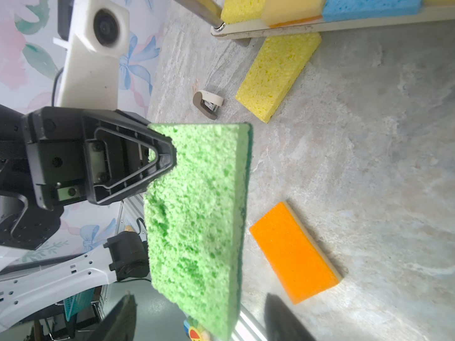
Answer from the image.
Should the TCP slide left or right to align with the yellow sponge at column 285, row 51?
A) left
B) right
B
What's the straight-line gap from fingertip to the light green sponge at column 195, row 199?
A) 0.049 meters
B) 0.028 meters
A
For the next grasp on the orange sponge at column 306, row 273, shift left or shift right?
A) right
B) left
A
Is the gripper going to be short of the yellow sponge at column 285, row 51 even after moving 0.45 meters in the direction it points?
A) Yes
B) No
B
